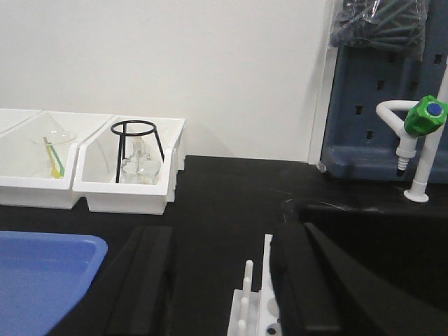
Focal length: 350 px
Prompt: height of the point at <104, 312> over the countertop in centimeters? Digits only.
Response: 27.9

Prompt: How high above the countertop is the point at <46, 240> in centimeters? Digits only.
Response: 3.3

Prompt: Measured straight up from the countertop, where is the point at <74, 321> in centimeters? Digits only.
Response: 28.1

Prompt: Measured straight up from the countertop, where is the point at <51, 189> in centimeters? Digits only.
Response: 5.0

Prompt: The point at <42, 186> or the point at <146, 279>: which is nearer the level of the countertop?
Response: point at <42, 186>

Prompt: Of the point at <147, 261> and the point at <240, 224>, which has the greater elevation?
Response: point at <147, 261>

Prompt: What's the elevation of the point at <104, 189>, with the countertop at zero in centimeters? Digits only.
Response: 5.8

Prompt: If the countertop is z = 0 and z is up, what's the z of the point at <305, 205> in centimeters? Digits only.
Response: 0.0

